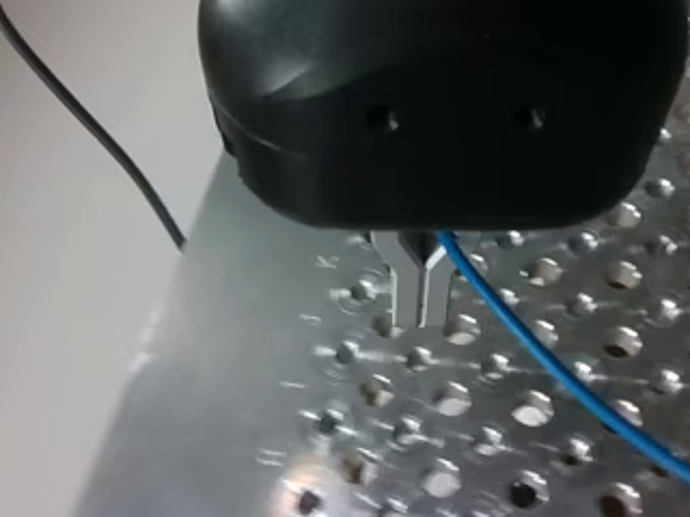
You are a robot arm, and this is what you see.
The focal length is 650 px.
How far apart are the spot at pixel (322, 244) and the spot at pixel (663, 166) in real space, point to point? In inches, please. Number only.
4.1
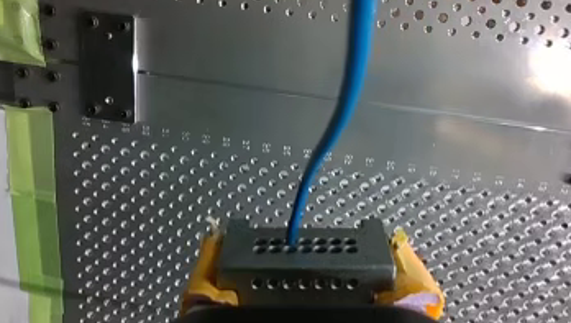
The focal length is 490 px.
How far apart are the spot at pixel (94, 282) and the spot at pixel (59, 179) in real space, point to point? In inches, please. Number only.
4.8
